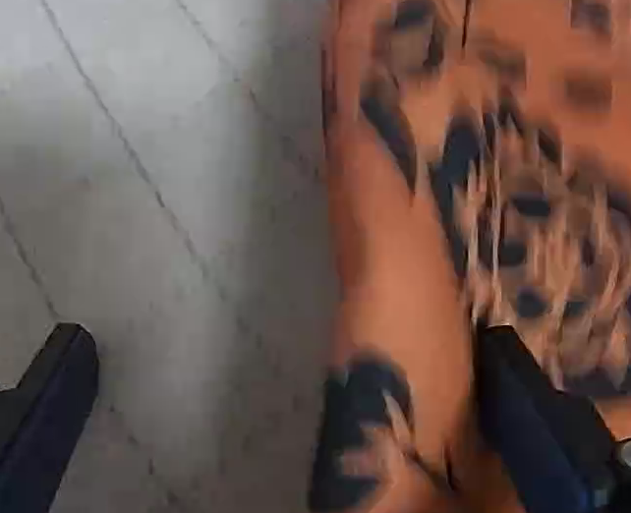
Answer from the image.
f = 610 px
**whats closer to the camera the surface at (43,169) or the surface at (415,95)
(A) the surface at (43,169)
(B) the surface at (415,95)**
(B)

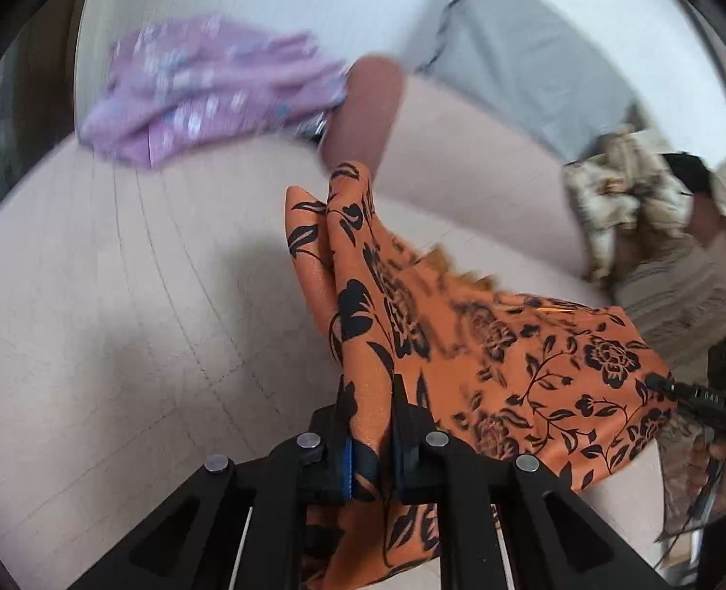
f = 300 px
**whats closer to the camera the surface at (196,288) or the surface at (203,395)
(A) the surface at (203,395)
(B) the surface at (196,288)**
(A)

